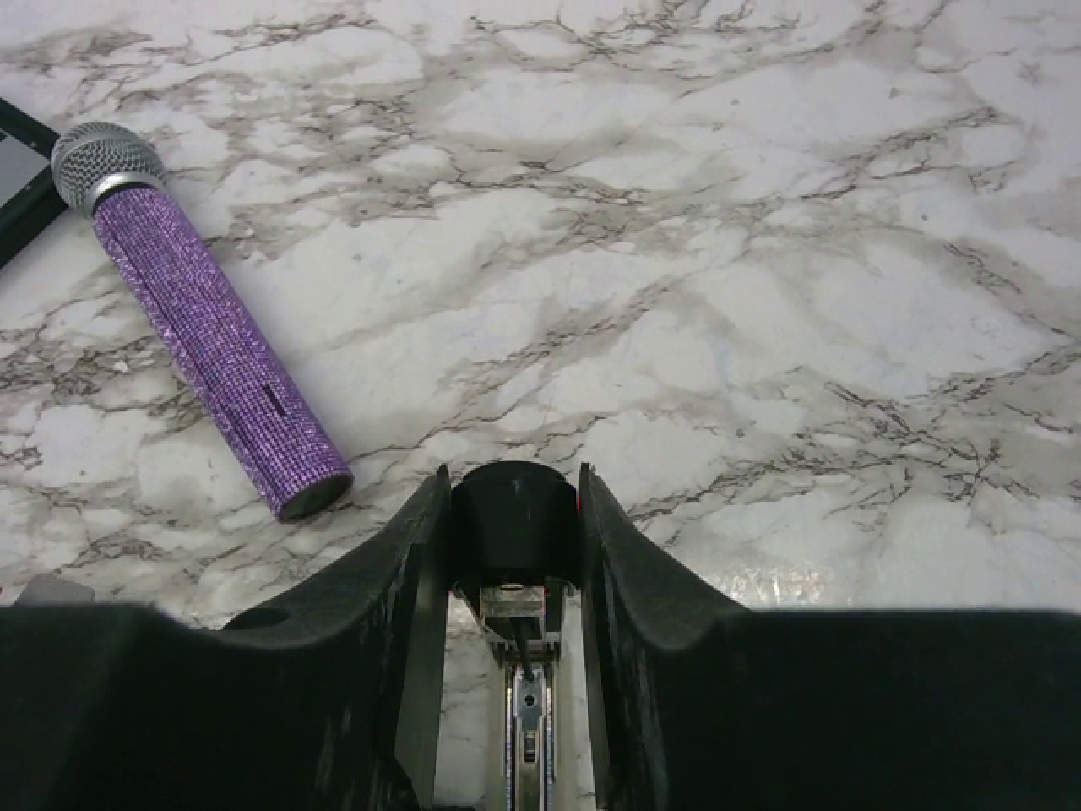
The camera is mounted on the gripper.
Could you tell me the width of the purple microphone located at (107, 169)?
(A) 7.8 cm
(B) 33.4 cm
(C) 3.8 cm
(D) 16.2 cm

C

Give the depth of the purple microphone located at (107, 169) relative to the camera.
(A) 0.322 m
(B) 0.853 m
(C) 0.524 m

A

